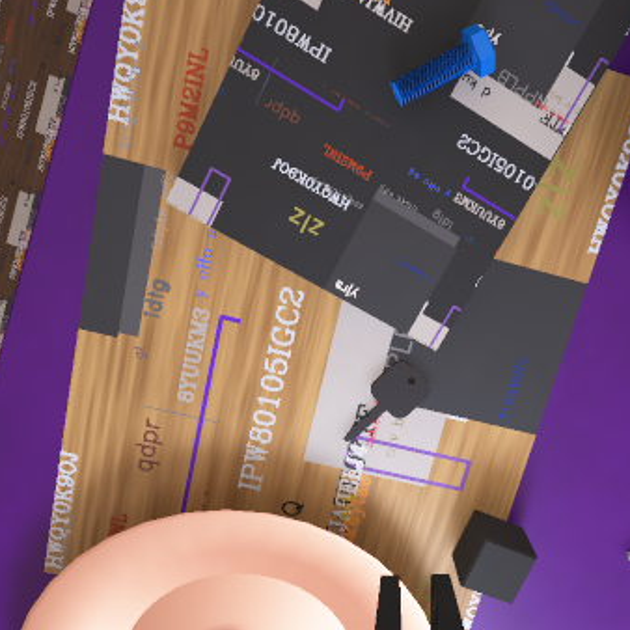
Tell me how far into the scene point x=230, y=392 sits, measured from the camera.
31.2 cm

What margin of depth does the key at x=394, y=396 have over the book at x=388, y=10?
4.1 cm

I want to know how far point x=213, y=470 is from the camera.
32.1 cm

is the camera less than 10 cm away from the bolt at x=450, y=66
nope

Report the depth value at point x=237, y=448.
31.7 cm

